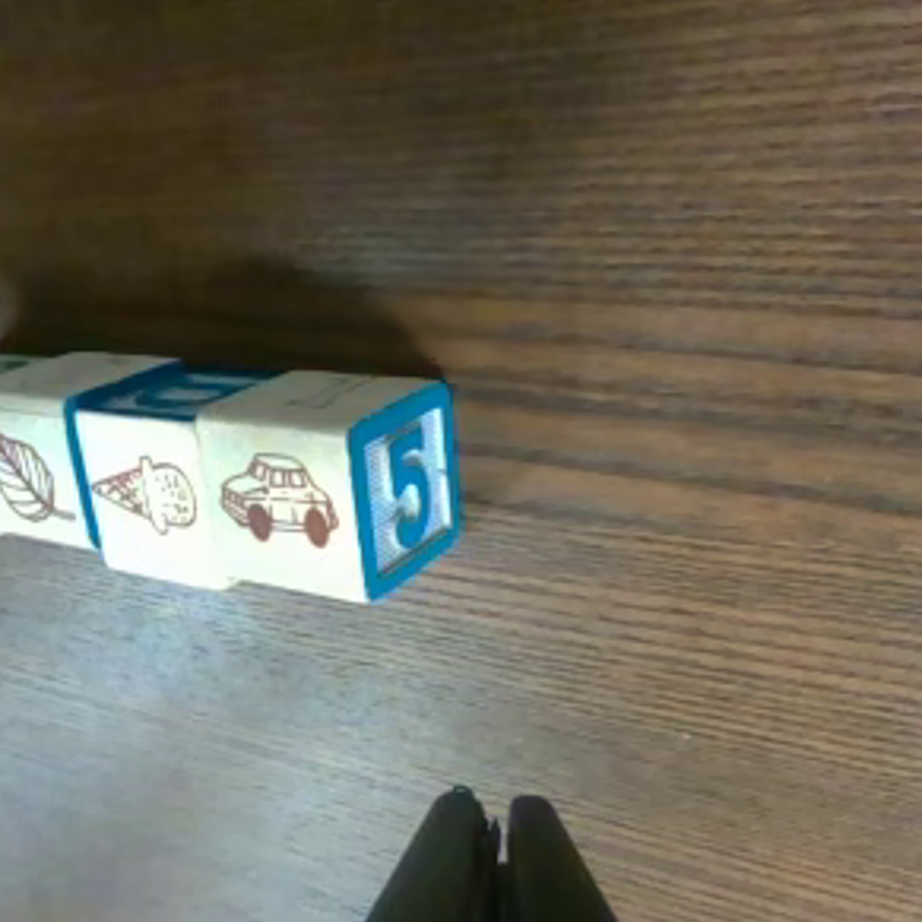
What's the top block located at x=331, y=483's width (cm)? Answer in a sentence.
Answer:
The breadth of the top block located at x=331, y=483 is about 4.1 centimeters.
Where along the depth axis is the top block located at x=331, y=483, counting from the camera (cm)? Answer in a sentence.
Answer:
From the lens, the top block located at x=331, y=483 is about 15.4 centimeters away.
